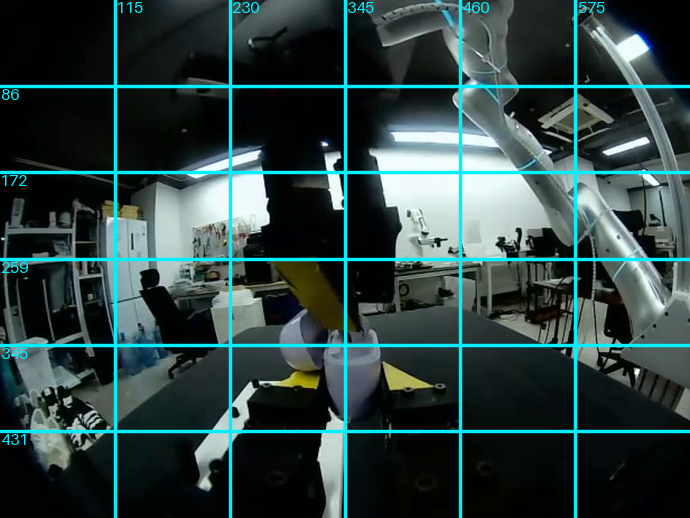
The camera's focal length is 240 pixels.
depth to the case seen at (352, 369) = 9.2cm
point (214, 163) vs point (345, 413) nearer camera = point (345, 413)
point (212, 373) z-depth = 36.7cm
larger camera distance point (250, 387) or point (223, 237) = point (223, 237)
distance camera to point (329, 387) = 9.7cm
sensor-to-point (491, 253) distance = 296.8cm
